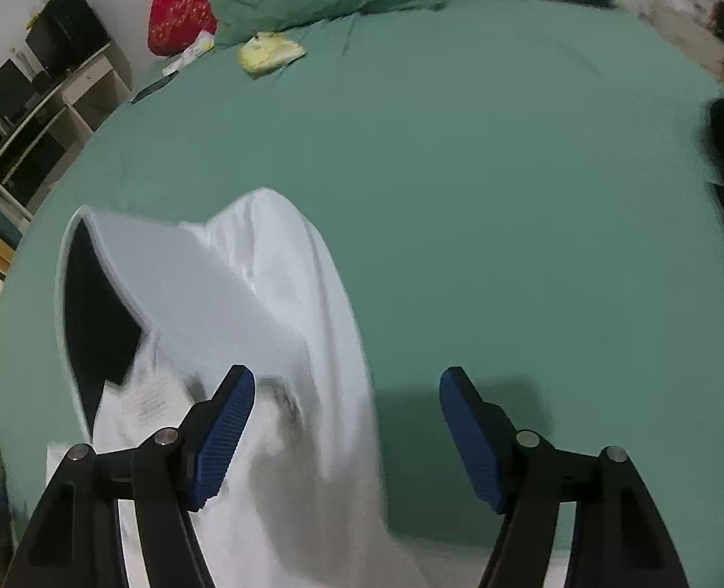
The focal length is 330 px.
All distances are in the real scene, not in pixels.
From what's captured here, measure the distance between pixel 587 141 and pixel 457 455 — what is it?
26.7 cm

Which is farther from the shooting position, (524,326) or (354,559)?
(524,326)

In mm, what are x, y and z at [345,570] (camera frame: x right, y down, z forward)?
(-7, 145, 127)

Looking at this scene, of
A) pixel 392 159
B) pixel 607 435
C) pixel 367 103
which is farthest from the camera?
pixel 367 103

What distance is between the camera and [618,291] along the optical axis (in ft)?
0.524

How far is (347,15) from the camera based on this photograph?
1.545ft

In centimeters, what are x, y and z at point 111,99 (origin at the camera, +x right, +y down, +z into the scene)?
(-120.0, -93.9, 103.3)

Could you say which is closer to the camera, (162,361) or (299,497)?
(299,497)

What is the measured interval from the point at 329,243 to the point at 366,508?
0.170 m

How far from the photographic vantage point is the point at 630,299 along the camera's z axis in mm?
156

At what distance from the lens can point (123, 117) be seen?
23.23 inches

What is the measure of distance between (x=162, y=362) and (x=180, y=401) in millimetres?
32

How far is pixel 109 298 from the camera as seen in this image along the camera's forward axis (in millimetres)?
182

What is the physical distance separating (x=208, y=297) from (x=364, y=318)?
0.319 ft

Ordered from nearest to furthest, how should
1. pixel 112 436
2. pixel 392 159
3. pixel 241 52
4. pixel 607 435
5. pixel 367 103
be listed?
pixel 607 435
pixel 112 436
pixel 392 159
pixel 367 103
pixel 241 52

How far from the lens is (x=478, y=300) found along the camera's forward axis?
0.183m

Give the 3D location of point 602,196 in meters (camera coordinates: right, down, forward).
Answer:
(0.180, -0.070, 0.189)

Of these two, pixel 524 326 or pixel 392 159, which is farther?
pixel 392 159

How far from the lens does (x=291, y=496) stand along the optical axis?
5.72 inches

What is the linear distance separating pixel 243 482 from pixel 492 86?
0.394 meters

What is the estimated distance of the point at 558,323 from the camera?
164 millimetres

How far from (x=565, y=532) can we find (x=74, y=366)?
32.9 cm

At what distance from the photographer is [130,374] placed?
192 mm
